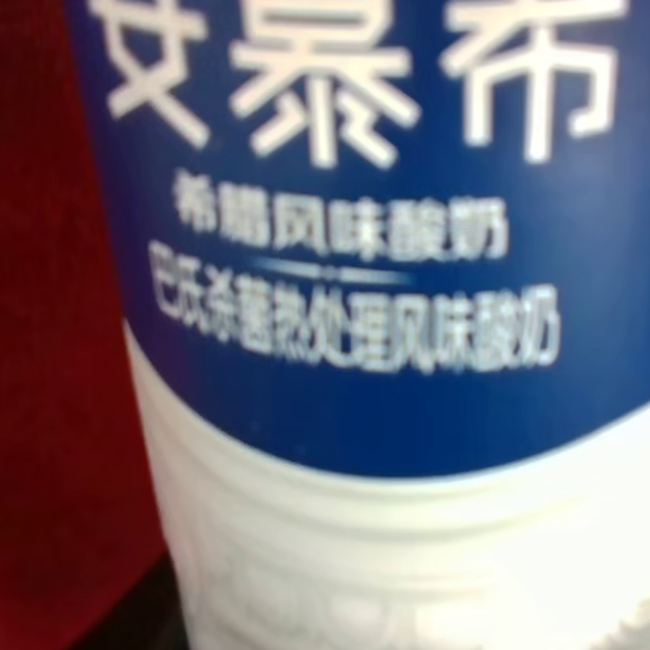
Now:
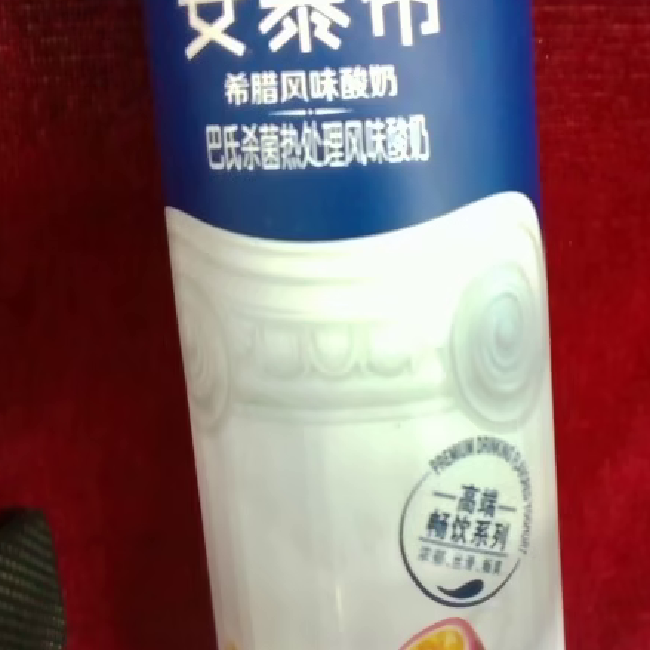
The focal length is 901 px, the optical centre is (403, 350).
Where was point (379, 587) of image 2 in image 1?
hidden
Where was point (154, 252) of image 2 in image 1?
hidden
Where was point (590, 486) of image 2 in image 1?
hidden
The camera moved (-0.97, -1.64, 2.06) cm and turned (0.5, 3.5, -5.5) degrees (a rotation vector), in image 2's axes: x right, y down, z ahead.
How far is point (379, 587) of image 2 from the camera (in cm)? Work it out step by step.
Same point in image 1: hidden, so can't triangulate
Estimated depth ≈ 10.7 cm
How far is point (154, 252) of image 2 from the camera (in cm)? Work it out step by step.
Same point in image 1: hidden, so can't triangulate
Estimated depth ≈ 13.6 cm
